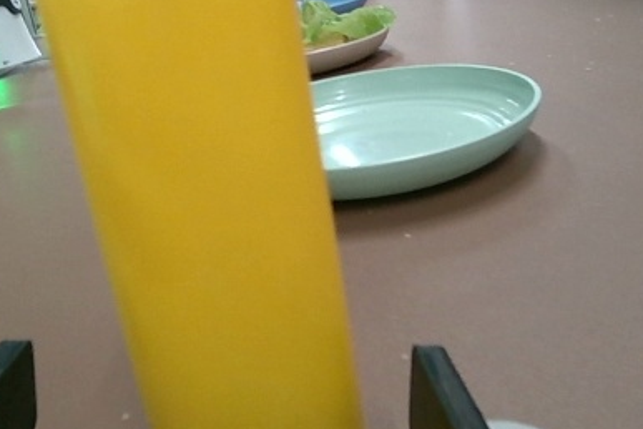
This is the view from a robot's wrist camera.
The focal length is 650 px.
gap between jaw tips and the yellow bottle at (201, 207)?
~8.1 cm
